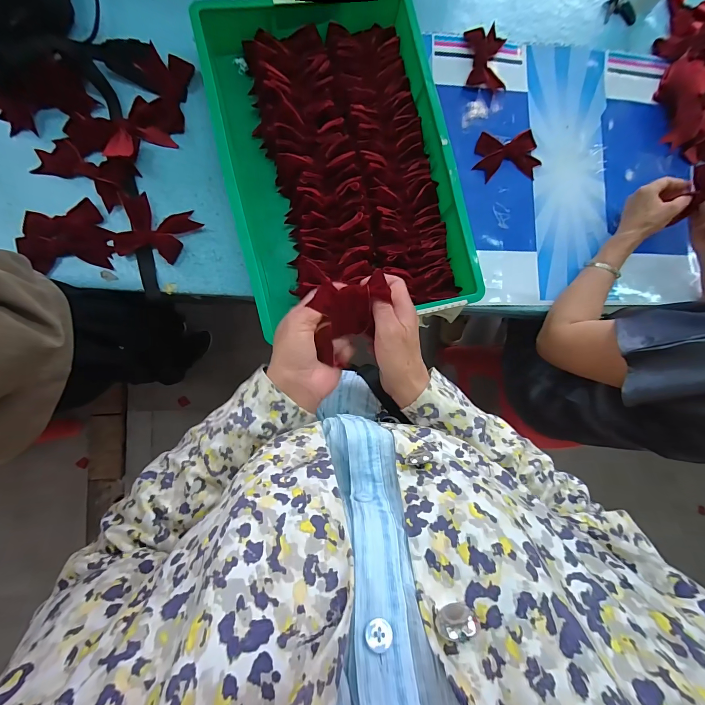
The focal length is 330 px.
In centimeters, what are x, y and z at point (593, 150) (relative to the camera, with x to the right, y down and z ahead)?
(50.9, -42.7, 69.2)

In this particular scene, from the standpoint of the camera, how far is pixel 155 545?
258 millimetres

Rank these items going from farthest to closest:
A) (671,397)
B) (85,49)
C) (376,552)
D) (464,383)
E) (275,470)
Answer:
(464,383), (85,49), (671,397), (275,470), (376,552)

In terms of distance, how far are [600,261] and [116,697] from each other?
2.702ft

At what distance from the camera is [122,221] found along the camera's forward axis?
0.55m

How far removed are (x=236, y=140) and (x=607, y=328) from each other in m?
0.69

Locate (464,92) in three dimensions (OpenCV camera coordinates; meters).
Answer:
(0.225, -0.523, 0.661)

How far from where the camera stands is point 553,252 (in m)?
0.66

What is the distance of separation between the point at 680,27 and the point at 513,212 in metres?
0.60

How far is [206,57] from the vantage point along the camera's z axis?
512 millimetres

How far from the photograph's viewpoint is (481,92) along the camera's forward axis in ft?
2.17

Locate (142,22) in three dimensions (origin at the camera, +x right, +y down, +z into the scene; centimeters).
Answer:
(-36.2, -56.9, 56.6)

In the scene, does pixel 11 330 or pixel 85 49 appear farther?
pixel 85 49

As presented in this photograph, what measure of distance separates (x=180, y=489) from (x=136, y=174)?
0.55 meters

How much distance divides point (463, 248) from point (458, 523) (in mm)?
479

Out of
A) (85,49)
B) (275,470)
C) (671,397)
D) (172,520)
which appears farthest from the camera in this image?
(85,49)

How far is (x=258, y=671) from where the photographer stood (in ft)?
0.44

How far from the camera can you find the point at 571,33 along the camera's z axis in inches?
27.87

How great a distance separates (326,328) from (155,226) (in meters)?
0.44

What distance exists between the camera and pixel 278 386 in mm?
276

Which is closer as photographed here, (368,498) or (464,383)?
(368,498)

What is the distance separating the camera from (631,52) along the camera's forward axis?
0.73m

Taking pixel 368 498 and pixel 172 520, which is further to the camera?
pixel 172 520
